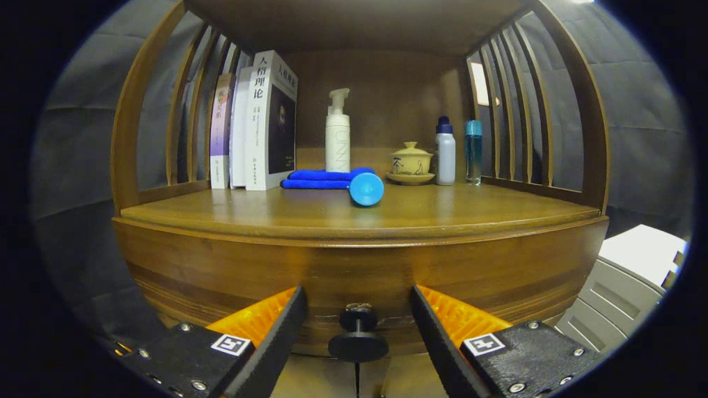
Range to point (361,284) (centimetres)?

13.9

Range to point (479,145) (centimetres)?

39.2

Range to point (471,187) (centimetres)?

35.1

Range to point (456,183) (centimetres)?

42.2

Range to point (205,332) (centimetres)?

6.5

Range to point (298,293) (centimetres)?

13.0

